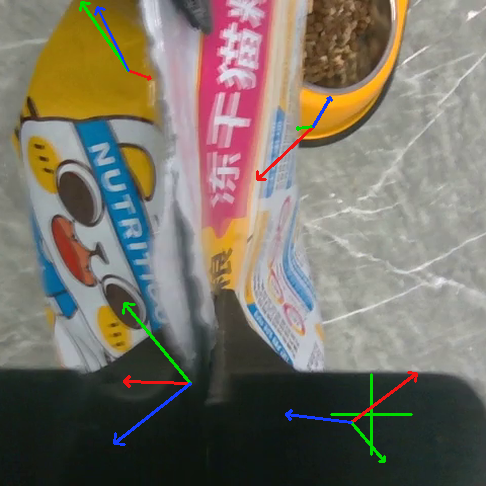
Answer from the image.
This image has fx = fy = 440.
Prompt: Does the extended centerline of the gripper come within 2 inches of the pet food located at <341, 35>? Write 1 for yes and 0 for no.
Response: 0

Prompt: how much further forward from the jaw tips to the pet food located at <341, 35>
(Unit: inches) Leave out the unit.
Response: 12.1

